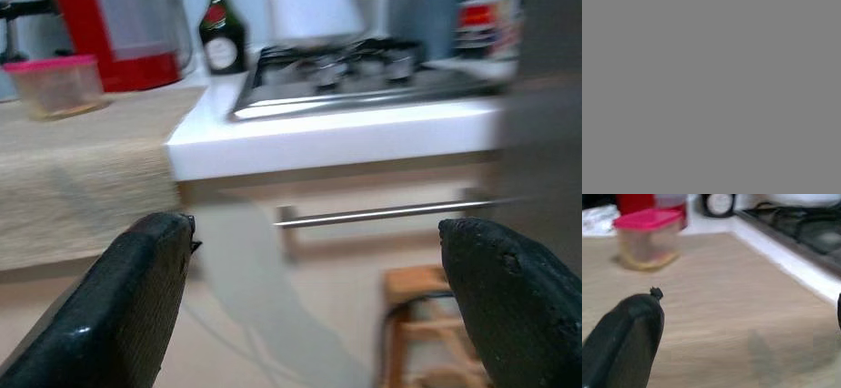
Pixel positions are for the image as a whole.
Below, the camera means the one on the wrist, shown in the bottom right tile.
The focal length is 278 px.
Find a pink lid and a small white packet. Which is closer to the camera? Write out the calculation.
Pink lid: at (648, 219), depth ≈ 37.6 cm
Small white packet: at (592, 218), depth ≈ 50.6 cm
Depths: 37.6 < 50.6
Closer to the camera: pink lid
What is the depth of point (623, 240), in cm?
35.7
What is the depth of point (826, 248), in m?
0.445
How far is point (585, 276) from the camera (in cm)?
35.8
